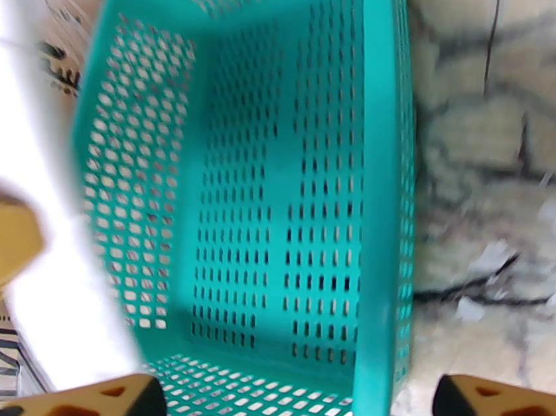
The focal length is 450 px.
The side offset from the fingertips to the green basket at x=243, y=132 works out to 1.9 inches to the left.
The forward offset of the green basket at x=243, y=132 from the gripper's fingertips along the gripper's pointing direction is 9.8 inches.
